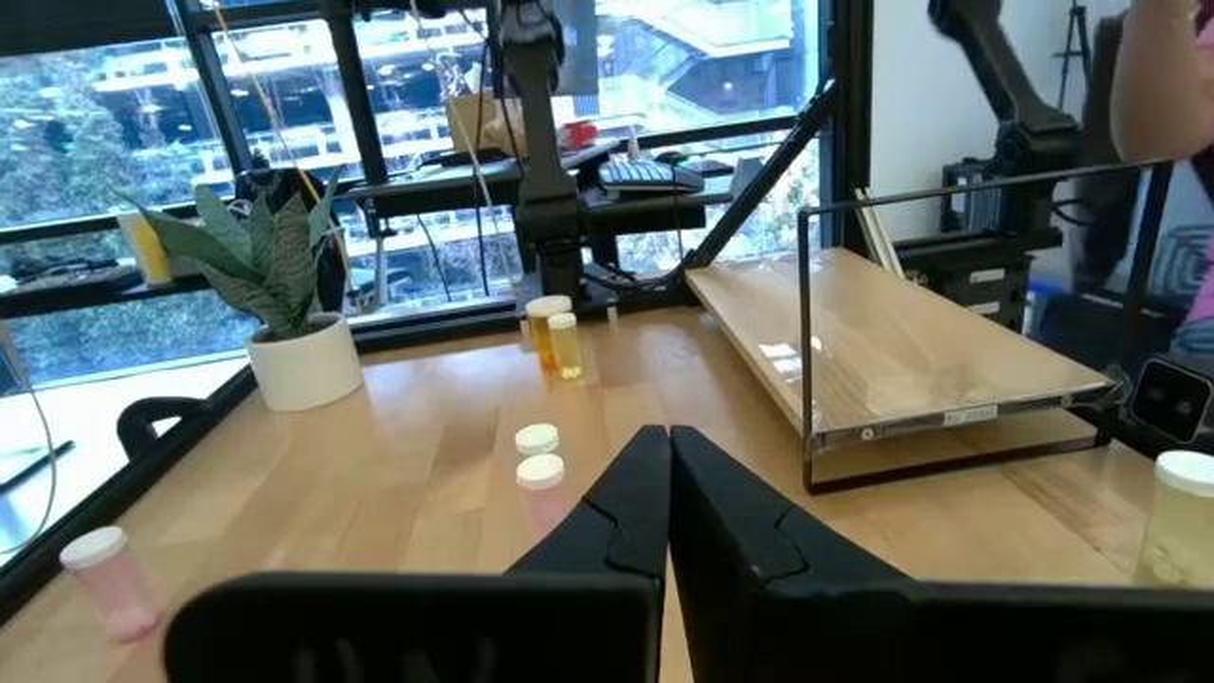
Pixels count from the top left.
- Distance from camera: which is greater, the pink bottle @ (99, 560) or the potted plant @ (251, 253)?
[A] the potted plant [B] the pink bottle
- A
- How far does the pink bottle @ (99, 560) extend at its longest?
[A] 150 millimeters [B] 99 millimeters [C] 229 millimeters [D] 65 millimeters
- D
